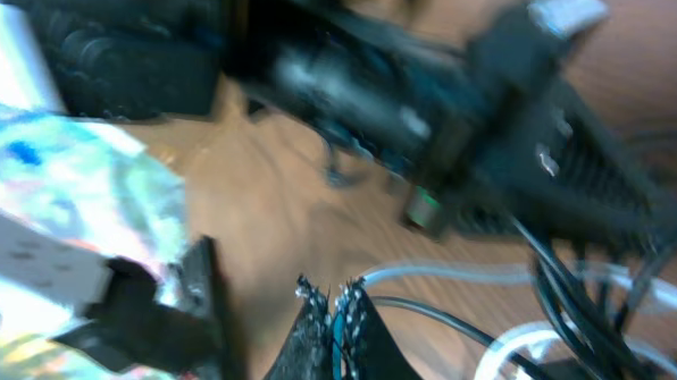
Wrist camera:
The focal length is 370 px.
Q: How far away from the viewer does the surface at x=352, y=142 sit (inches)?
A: ~6.4 in
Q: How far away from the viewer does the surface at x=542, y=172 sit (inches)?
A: ~5.4 in
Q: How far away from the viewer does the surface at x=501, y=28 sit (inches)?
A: ~5.3 in
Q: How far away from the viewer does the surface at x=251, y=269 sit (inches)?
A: ~18.9 in
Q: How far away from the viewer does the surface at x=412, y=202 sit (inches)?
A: ~6.7 in
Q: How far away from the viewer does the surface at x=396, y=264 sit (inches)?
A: ~13.3 in
